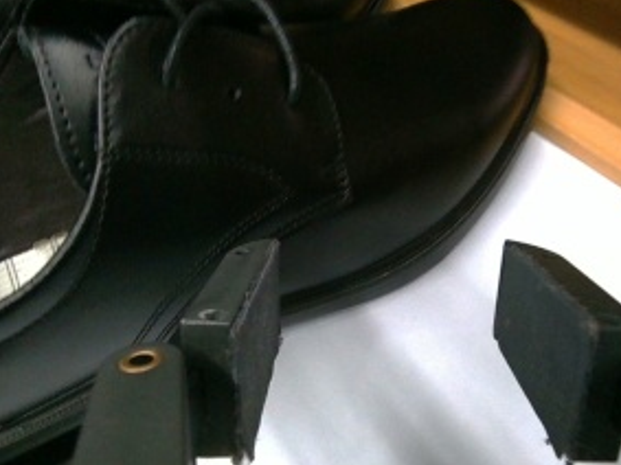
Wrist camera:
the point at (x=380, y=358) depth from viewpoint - 17.1cm
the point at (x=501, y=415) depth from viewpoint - 15.4cm
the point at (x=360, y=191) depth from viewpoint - 15.3cm
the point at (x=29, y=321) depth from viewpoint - 11.7cm
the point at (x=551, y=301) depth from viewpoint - 7.8cm
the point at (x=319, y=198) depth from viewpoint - 14.5cm
